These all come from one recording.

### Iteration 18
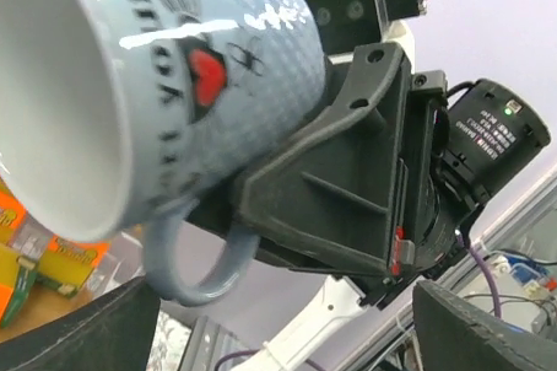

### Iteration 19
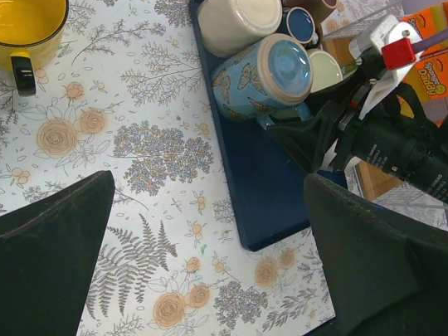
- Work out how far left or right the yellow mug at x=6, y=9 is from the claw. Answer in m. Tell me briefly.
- Best guess: 0.209 m left.
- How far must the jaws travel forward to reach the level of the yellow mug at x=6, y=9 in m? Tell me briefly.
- Looks like 0.230 m.
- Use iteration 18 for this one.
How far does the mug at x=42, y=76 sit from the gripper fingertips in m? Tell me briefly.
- Around 0.088 m to the mug at x=42, y=76.
